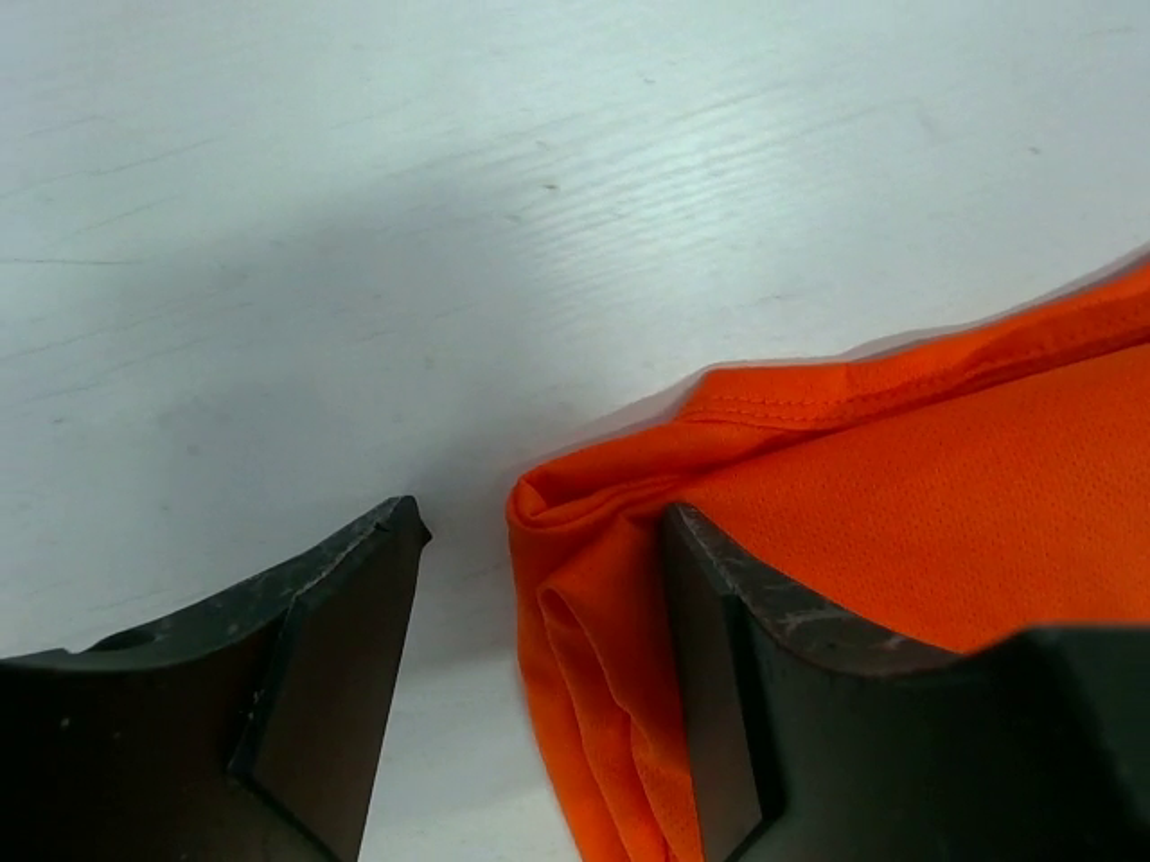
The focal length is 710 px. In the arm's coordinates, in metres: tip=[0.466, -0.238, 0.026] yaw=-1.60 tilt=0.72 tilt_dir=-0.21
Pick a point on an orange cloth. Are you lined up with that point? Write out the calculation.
Orange cloth: pixel (953, 485)
Spot straight below the gripper: (536, 517)
Error right in the image ~ 0.084 m
Error up in the image ~ 0.007 m
Image right, in the arm's axes = (cos(yaw), sin(yaw)) = (cos(-1.60), sin(-1.60)) = (-0.029, -1.000)
Image up, in the arm's axes = (-sin(yaw), cos(yaw)) = (1.000, -0.029)
Move = error right * image right + error up * image up = 0.084 * (-0.029, -1.000) + 0.007 * (1.000, -0.029) = (0.005, -0.084) m
Target = tip + move = (0.466, -0.238) + (0.005, -0.084) = (0.471, -0.322) m
Distance to move = sqrt(0.005**2 + (-0.084)**2) = 0.084 m
Lined up (within 0.02 m)? 0.084 >= 0.02, so no
